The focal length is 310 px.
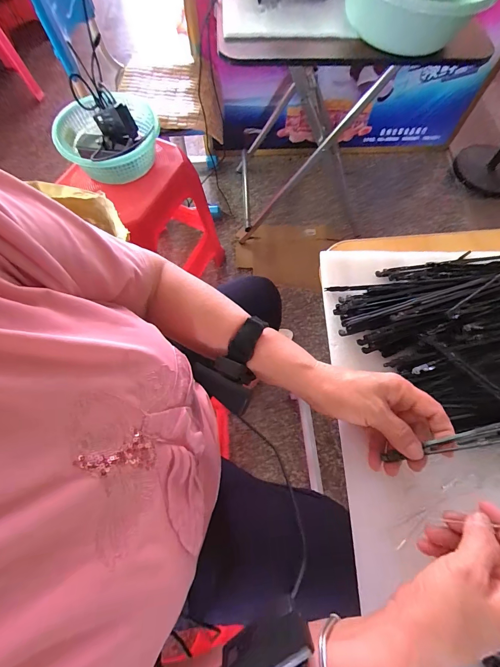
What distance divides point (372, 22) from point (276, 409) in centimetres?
99.4

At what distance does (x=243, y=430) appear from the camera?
3.335ft

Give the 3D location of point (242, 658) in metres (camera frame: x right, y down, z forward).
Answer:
(-0.005, 0.243, 0.231)

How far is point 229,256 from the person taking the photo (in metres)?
1.269

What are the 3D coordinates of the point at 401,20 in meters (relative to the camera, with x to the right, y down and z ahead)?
(0.297, -0.614, 0.606)

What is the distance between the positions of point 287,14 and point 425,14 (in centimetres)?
27.4

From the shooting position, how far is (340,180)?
1.331 meters

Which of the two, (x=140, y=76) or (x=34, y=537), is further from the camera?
(x=140, y=76)

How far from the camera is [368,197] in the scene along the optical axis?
1432 millimetres

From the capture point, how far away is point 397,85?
1.186 m

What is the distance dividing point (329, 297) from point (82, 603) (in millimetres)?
356

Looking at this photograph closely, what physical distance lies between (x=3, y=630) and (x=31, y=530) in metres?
0.039

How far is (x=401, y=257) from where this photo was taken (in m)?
0.410

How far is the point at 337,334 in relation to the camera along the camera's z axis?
0.374 m

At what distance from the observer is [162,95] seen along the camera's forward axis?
100.0 centimetres

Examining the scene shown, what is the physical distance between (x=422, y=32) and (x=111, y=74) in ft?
3.282

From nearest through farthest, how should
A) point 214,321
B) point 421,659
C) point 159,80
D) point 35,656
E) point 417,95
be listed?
point 35,656 → point 421,659 → point 214,321 → point 159,80 → point 417,95

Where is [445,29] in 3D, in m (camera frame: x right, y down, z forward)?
(0.388, -0.602, 0.612)

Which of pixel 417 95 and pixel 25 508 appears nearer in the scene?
pixel 25 508

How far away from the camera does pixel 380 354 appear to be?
1.152ft

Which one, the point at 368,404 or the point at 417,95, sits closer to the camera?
the point at 368,404

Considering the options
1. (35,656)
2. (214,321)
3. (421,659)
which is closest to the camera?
(35,656)

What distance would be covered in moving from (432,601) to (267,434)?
2.673 feet
